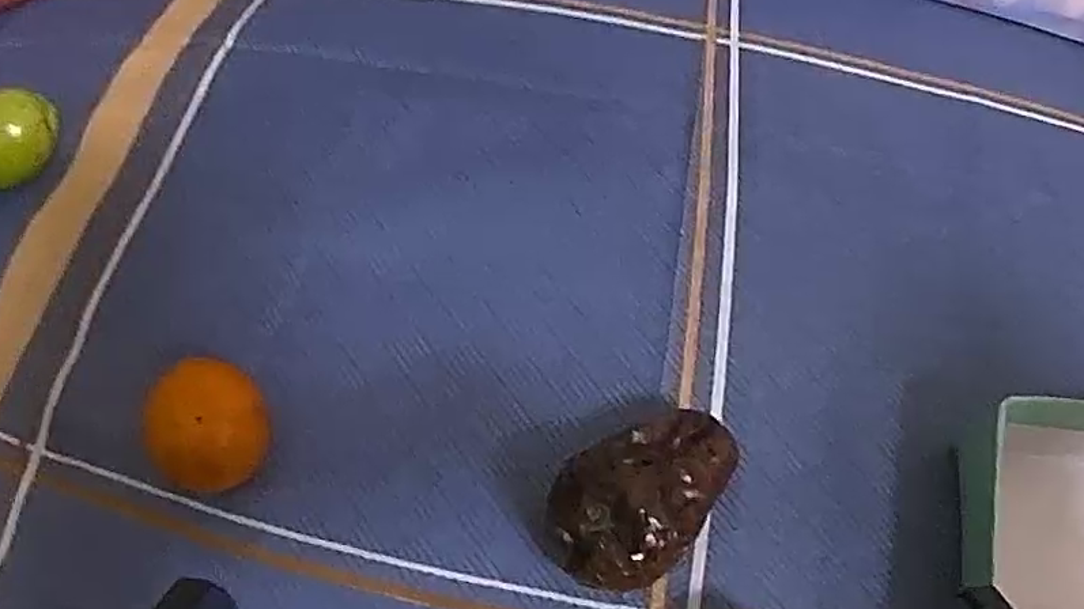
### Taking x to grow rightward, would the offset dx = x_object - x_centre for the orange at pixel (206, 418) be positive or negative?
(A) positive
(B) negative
B

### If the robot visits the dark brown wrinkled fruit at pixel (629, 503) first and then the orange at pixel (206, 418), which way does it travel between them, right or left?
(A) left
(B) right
A

